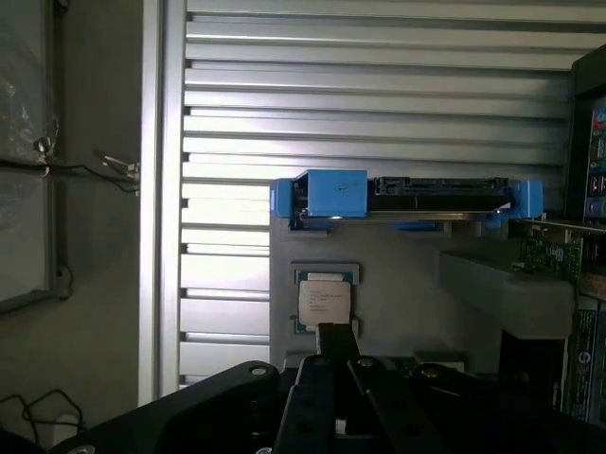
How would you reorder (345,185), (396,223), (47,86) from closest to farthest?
(345,185)
(396,223)
(47,86)

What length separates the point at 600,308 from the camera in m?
0.302

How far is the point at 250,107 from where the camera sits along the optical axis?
320 mm

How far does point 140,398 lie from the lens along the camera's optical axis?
334mm

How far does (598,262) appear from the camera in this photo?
283 millimetres

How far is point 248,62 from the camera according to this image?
319 millimetres

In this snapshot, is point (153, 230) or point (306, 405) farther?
point (153, 230)

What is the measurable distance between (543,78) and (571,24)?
1.92 inches

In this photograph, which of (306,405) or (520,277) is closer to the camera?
(306,405)

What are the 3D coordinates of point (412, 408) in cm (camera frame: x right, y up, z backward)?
(2.5, -4.0, -8.3)

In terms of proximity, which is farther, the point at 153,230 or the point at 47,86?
the point at 47,86

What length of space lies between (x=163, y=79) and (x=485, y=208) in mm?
285

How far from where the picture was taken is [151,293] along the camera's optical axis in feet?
1.076

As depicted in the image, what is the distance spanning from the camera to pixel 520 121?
315 millimetres

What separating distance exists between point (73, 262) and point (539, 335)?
1286mm

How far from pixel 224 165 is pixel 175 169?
43 mm

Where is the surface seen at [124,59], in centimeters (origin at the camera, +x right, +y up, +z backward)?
(-52.9, 51.4, -109.9)

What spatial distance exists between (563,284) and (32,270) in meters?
1.274

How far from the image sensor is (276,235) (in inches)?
12.53

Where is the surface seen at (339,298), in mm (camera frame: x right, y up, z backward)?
(31, -55, -306)

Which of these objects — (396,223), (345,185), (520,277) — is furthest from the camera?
(396,223)

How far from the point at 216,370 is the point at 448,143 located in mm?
284

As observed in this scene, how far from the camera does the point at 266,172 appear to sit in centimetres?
32.2
